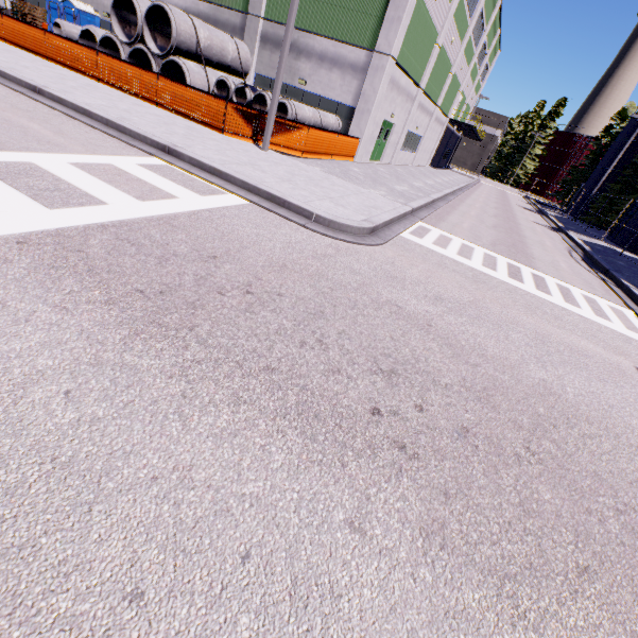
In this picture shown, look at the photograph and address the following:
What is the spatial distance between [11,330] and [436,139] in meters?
43.4

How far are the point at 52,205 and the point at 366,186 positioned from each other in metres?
12.6

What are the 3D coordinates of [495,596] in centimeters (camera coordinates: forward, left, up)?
(212, -109, -172)

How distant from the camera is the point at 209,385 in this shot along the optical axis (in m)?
2.80

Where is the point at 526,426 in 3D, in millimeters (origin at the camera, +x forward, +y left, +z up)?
(3686, -2224, -1154)

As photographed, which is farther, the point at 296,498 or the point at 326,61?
the point at 326,61

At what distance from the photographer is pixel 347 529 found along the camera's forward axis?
7.16 ft

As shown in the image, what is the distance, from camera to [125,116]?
980cm

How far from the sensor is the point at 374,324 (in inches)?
179

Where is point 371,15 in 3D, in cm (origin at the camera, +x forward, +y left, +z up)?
(1682, -257, 1507)

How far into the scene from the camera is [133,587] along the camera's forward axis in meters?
1.63

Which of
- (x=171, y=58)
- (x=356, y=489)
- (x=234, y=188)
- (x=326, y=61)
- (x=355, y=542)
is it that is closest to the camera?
(x=355, y=542)

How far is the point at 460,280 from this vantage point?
7286 mm

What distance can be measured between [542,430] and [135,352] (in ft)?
13.7

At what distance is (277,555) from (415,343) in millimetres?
3097

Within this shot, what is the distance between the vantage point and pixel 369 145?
20833mm

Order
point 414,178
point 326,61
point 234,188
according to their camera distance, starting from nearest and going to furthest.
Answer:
point 234,188 < point 326,61 < point 414,178

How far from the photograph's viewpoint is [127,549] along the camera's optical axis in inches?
68.7

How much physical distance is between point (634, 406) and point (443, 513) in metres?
4.29

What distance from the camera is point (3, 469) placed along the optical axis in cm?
186

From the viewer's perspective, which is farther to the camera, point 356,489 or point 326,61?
point 326,61

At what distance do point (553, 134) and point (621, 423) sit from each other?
84.1 m

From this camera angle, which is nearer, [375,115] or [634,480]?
[634,480]
